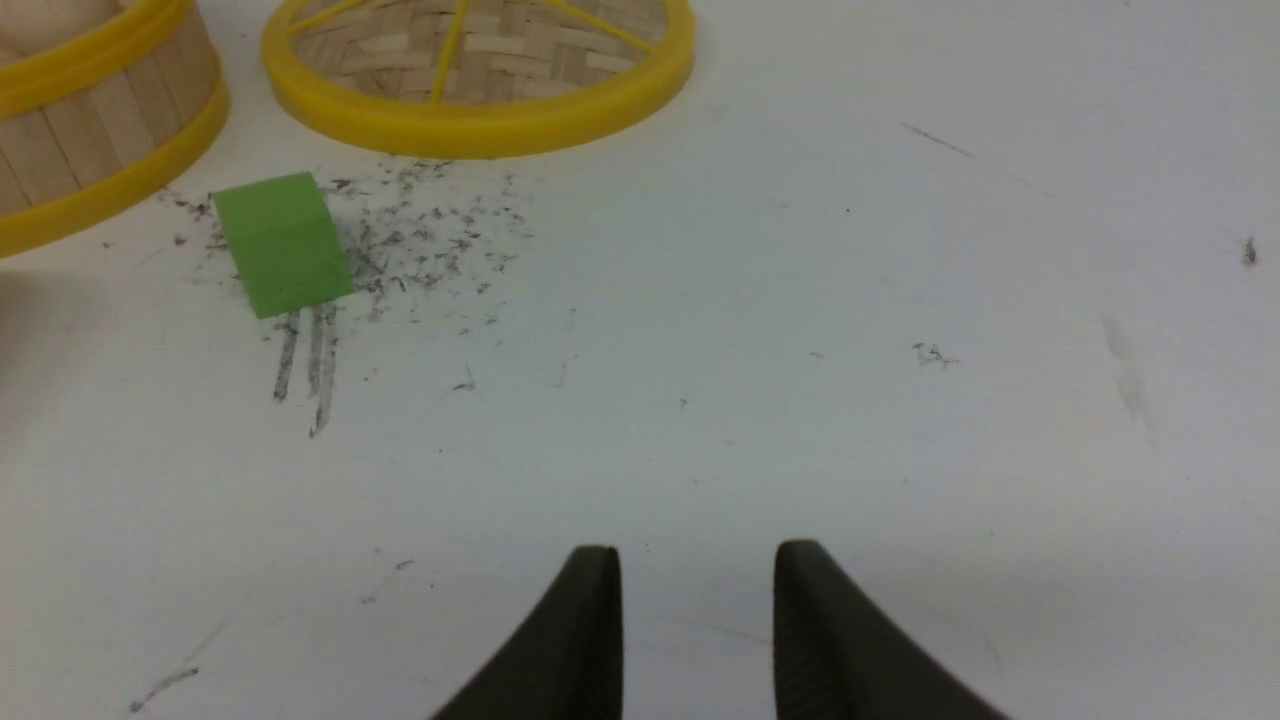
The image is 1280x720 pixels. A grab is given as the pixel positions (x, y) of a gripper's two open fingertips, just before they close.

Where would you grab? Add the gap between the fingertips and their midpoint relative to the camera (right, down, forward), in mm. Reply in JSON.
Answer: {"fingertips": [[210, 286], [368, 243]], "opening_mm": 57, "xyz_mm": [-135, -41, 335]}

